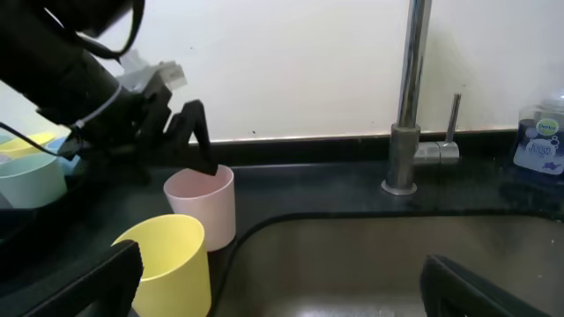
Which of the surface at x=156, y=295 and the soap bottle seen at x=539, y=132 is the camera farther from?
That's the soap bottle seen at x=539, y=132.
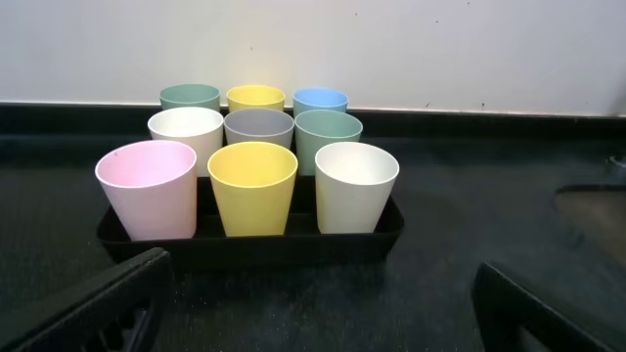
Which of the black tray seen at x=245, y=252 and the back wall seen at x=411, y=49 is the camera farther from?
That's the back wall.
